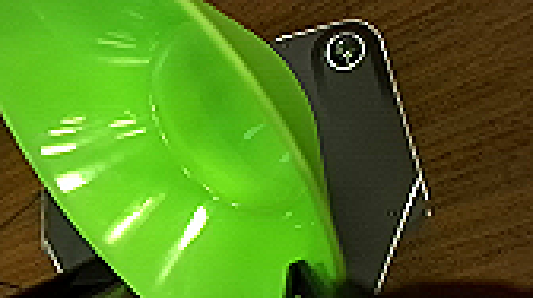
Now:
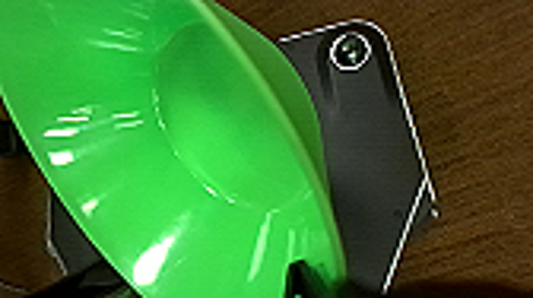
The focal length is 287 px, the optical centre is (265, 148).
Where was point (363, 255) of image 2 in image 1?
[358, 253]
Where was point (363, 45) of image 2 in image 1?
[357, 45]
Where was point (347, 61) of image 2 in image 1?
[341, 61]
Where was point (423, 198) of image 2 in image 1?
[417, 197]
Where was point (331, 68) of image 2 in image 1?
[325, 67]
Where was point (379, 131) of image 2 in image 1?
[373, 130]
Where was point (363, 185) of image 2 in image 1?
[358, 184]
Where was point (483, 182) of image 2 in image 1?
[475, 179]
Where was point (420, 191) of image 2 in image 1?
[414, 190]
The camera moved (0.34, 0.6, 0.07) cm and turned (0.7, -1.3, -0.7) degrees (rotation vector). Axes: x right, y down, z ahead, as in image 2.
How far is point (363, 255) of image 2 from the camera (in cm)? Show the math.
In image 1: (358, 253)
Lens distortion: small
Corrected for the turn = (358, 253) rotated by (-0.7, 1.3, 0.7) degrees = (364, 259)
Shift in y = 259 − 255 = 4 px, too small to triangulate
Depth by eye ≈ 42.0 cm
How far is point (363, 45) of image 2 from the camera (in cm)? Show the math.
In image 1: (357, 45)
Lens distortion: small
Corrected for the turn = (357, 45) rotated by (-0.7, 1.3, 0.7) degrees = (365, 49)
Shift in y = 49 − 45 = 4 px, too small to triangulate
Depth by eye ≈ 44.4 cm
